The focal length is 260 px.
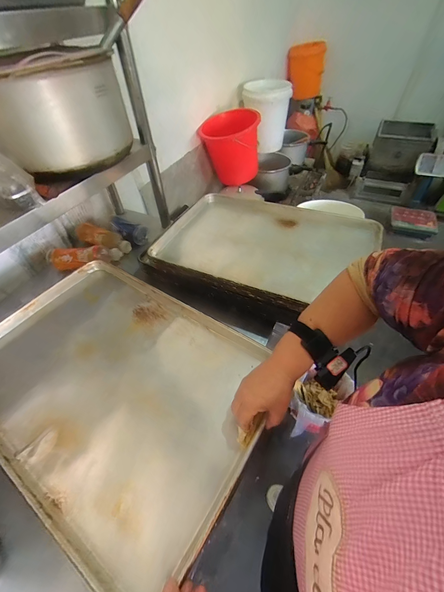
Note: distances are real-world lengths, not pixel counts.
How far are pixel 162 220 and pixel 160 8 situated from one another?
2.936 feet

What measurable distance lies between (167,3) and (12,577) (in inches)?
70.81

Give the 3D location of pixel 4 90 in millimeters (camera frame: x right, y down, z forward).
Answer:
(-414, -391, 491)

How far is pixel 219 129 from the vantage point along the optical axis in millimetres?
1404

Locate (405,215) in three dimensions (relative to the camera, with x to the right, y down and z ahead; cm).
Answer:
(167.1, -72.8, 234.9)

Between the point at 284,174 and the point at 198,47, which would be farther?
the point at 284,174

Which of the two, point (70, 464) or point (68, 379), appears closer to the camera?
point (70, 464)

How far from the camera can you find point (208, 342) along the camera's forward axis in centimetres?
55.2

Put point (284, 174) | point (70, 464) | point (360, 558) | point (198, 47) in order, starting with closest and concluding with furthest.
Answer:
point (360, 558) < point (70, 464) < point (198, 47) < point (284, 174)

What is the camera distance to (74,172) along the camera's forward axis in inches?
23.62

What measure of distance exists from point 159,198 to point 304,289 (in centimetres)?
61.2

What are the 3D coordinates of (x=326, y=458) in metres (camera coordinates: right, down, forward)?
(0.120, 0.187, 0.296)

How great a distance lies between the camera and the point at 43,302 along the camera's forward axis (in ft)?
2.08

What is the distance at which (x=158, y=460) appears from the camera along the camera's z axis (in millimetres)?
428

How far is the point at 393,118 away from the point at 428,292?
265.7 cm

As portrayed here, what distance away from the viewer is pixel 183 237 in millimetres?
821

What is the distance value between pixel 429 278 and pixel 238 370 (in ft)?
1.15

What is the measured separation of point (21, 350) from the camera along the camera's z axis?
0.53 meters

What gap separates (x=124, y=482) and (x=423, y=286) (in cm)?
48.7

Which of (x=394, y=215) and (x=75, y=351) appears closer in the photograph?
(x=75, y=351)

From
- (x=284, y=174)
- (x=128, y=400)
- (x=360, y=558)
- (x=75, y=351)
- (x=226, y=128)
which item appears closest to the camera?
(x=360, y=558)

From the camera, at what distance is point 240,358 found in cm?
53.0

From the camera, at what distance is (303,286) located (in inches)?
25.77
